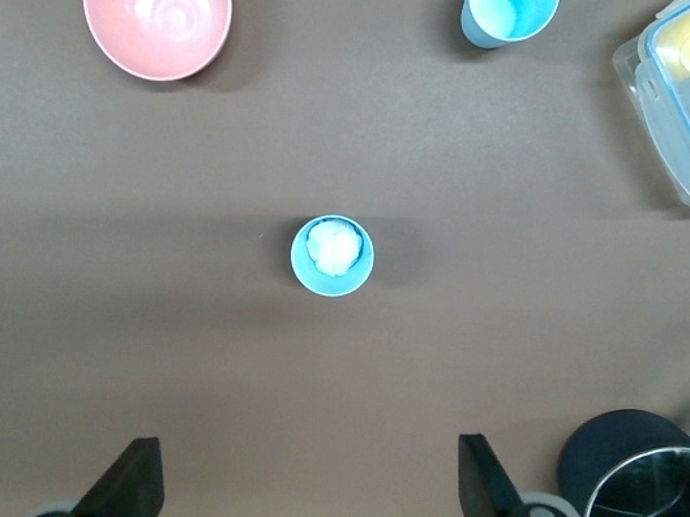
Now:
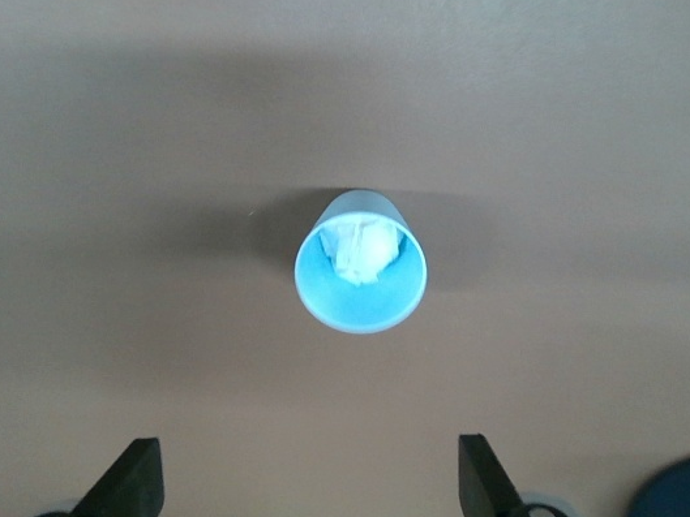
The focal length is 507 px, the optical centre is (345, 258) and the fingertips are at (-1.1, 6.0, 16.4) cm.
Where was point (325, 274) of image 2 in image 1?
[310, 269]
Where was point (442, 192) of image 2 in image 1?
[388, 215]
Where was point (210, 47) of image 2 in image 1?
[237, 130]
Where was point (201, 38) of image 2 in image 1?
[232, 125]
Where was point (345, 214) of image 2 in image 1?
[322, 222]
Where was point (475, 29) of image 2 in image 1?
[399, 115]
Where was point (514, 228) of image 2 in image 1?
[439, 239]
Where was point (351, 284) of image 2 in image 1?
[328, 276]
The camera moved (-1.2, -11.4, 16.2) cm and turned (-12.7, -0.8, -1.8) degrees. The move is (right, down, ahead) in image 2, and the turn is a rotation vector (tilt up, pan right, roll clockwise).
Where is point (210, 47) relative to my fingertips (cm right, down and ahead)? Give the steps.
Match in image 1: (237, 130)
Lens distortion: small
Without the rotation = (237, 130) rotated by (12.7, 0.8, 1.8) degrees = (242, -2)
Shift in y = -2 − 47 = -49 px
Pixels from centre = -2 − 258 = -260 px
Depth = (focal length × move down − pixels from centre × move ahead) / shift = (507 × (-11.4) − (-260) × 16.2) / (-49) = (-5779.8 − (-4212)) / (-49) = -1567.8 / (-49) = 32.0 cm
Right of the camera ≈ -8.6 cm
Down from the camera ≈ -13.5 cm
From the fingertips = (right, down, depth) − fingertips = (-8.6, -13.5, 32.0) − (-1.1, 6.0, 16.4) = (-7.5, -19.5, 15.6) cm
Between the fingers? no
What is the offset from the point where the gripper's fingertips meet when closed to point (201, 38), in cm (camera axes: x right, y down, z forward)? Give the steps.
Match in image 1: (232, 125)
Lens distortion: small
Without the rotation = (232, 125) rotated by (12.7, 0.8, 1.8) degrees = (236, -8)
Shift in y = -8 − 38 = -46 px
Pixels from centre = -8 − 258 = -266 px
Depth = (focal length × move down − pixels from centre × move ahead) / shift = (507 × (-11.4) − (-266) × 16.2) / (-46) = (-5779.8 − (-4309.2)) / (-46) = -1470.6 / (-46) = 32.0 cm
Right of the camera ≈ -9.1 cm
Down from the camera ≈ -14.1 cm
From the fingertips = (right, down, depth) − fingertips = (-9.1, -14.1, 32.0) − (-1.1, 6.0, 16.4) = (-8.0, -20.1, 15.6) cm
Between the fingers? no
